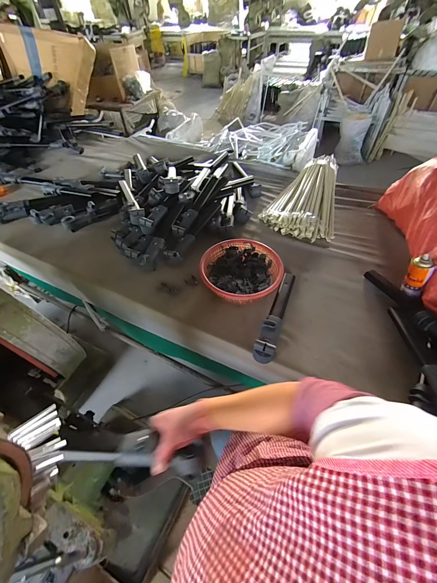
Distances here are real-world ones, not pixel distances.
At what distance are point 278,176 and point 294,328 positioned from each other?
1.09 metres

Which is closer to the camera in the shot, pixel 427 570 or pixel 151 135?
pixel 427 570

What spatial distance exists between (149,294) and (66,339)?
0.40 metres

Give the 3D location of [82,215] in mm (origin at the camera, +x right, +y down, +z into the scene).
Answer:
(-704, -393, 1262)

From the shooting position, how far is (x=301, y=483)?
19.3 cm

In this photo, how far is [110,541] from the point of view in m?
0.48

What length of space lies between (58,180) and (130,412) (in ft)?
4.77

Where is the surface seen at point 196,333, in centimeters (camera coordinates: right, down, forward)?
(-7.7, 14.8, 86.7)

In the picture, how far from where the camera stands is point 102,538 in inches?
18.53

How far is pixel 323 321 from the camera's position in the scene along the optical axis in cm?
88.1

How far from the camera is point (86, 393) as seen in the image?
4.656 ft

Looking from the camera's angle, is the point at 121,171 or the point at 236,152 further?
the point at 236,152

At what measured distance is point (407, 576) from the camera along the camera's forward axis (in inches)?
5.08

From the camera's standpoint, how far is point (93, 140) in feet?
6.49

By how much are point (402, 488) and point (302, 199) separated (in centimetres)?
126.7

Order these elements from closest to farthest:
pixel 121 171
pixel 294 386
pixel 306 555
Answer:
pixel 306 555 < pixel 294 386 < pixel 121 171

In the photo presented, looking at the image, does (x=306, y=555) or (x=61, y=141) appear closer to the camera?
(x=306, y=555)

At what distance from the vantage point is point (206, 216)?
1.14 meters

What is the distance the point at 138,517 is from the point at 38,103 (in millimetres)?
2716

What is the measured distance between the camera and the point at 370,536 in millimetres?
146

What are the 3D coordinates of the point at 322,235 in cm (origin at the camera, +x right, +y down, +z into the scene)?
(48.0, -25.8, 113.0)

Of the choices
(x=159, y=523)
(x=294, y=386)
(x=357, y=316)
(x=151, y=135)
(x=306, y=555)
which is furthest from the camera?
(x=151, y=135)

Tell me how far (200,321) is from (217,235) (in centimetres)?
42.9
